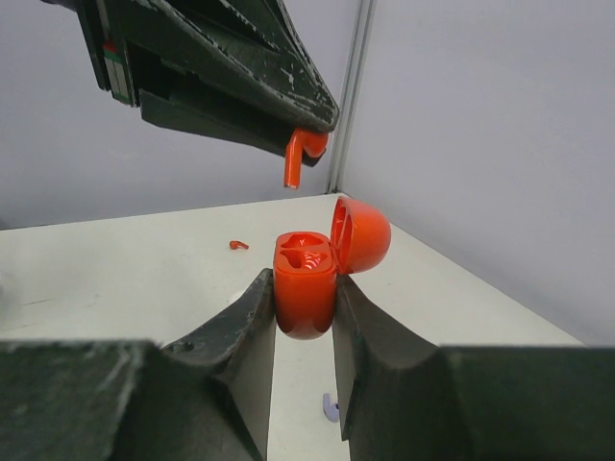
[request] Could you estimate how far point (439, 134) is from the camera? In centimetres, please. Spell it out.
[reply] seventy-two centimetres
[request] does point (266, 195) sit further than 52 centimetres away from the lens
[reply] yes
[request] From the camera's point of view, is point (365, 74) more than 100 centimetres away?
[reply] no
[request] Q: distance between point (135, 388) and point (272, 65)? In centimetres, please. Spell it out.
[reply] thirteen centimetres
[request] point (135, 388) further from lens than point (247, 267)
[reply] no
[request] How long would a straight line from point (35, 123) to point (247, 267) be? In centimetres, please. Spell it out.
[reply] forty-three centimetres
